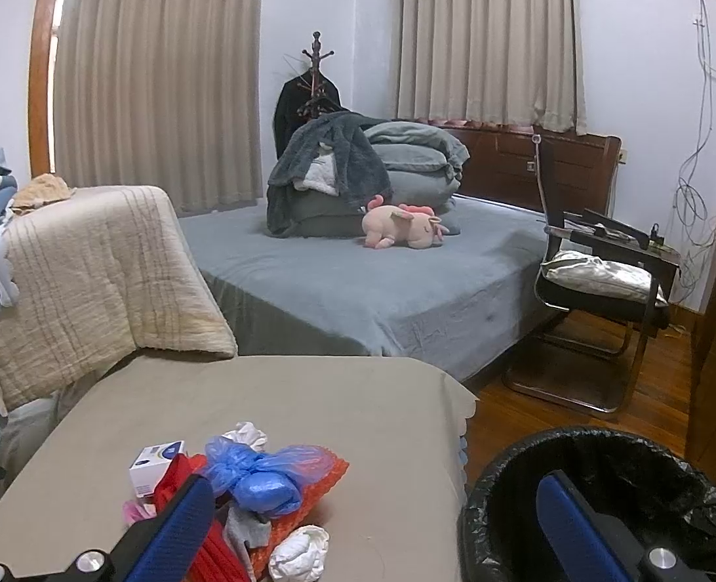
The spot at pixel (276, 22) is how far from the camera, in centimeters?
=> about 255.7 centimeters
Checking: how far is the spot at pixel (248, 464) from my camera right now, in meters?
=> about 0.306 meters
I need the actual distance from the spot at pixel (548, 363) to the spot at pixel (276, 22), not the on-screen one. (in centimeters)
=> about 296.0 centimeters
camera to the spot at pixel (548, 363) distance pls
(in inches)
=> about 60.6 inches
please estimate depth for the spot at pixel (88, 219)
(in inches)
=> about 20.2 inches
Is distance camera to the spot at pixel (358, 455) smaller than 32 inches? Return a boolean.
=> true
